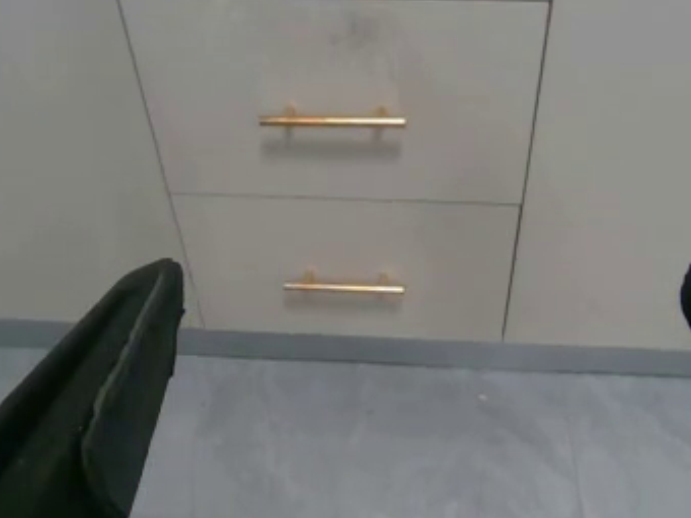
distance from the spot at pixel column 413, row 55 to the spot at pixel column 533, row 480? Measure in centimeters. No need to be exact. I get 55 centimeters.
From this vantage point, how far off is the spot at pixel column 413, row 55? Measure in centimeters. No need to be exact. About 64 centimeters.
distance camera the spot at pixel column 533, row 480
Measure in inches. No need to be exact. About 33 inches.
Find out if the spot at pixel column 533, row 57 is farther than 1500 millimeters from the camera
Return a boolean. False
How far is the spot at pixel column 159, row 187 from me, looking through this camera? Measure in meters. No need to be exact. Estimated at 0.77 meters.
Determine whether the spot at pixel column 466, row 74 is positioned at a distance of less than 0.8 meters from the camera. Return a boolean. True
